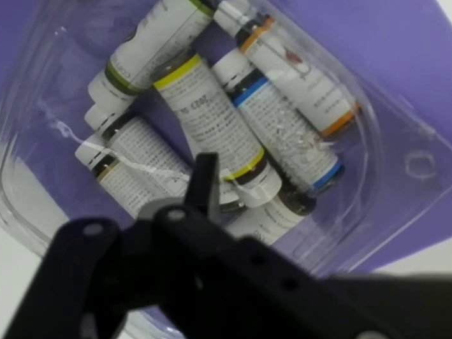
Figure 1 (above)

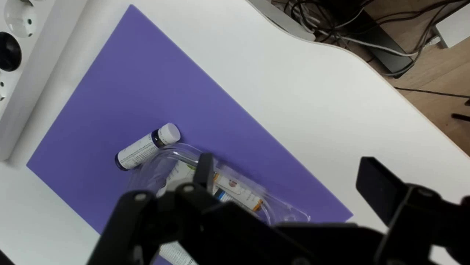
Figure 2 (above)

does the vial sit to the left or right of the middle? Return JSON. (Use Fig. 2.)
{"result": "left"}
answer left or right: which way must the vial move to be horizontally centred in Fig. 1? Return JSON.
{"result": "left"}
